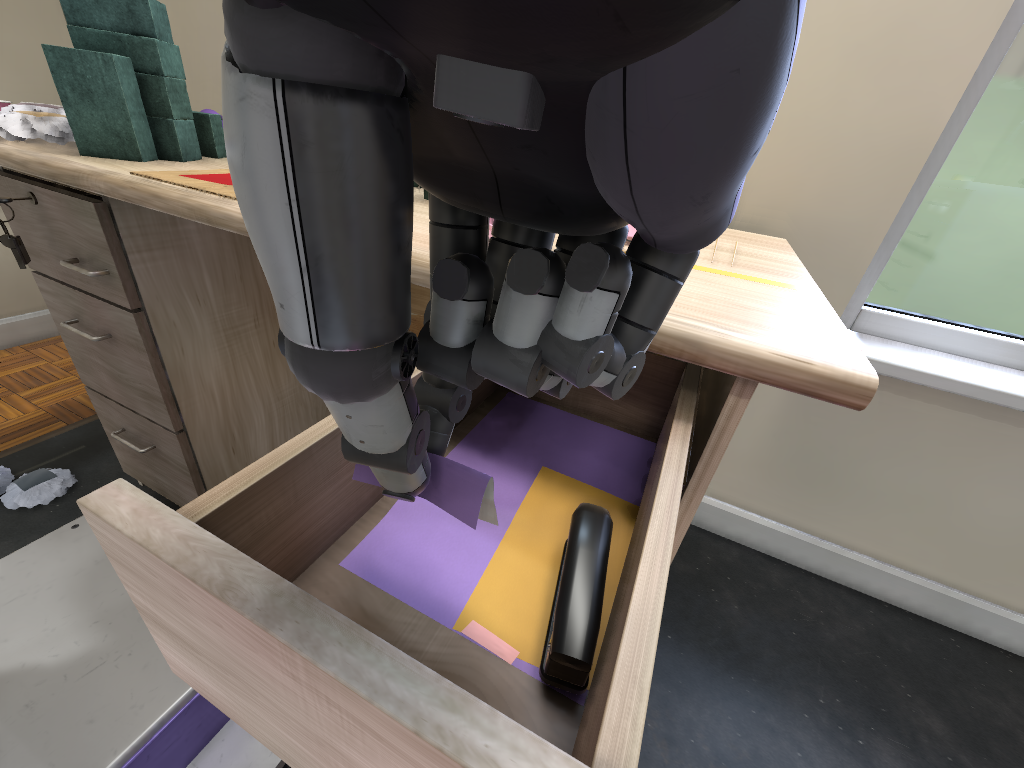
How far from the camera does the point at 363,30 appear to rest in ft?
0.27

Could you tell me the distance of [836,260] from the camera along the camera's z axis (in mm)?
792

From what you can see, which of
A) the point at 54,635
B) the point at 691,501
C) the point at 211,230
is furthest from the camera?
the point at 211,230

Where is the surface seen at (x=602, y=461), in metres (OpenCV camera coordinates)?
(0.088, 0.075, 0.412)

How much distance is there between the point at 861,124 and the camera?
2.303 feet

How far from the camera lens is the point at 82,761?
416mm

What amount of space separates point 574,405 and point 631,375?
304mm

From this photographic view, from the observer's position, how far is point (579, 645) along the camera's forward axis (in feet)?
0.73

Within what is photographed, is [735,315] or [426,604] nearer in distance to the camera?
[426,604]

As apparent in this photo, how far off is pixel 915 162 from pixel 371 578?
39.03 inches

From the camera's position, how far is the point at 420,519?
1.063ft

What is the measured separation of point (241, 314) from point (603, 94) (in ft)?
3.06

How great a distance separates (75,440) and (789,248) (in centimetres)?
173.6

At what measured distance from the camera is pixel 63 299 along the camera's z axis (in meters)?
0.75

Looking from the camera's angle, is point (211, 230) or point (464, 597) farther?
point (211, 230)

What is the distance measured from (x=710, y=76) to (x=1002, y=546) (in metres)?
1.33

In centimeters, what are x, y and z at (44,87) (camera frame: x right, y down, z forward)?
(-152.6, -96.8, 138.1)

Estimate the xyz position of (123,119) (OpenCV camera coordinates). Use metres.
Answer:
(-0.561, -0.382, 0.611)

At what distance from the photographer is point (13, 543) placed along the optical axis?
2.896 ft

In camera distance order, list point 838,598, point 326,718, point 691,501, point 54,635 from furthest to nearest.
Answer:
1. point 838,598
2. point 54,635
3. point 691,501
4. point 326,718

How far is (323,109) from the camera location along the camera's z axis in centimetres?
9.3

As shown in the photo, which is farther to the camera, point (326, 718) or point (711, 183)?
point (326, 718)

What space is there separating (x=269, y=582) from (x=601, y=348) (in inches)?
5.92
